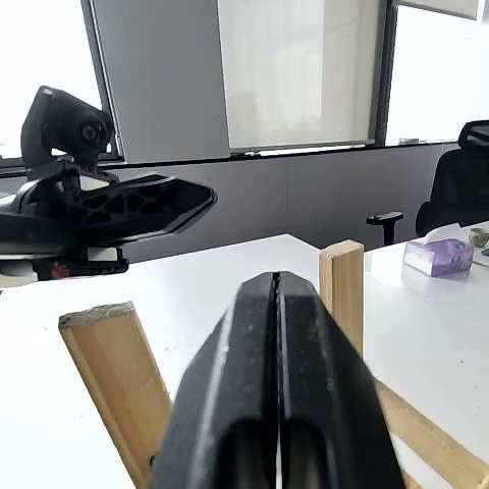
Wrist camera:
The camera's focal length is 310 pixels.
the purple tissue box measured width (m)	0.078
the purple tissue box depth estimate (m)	0.704
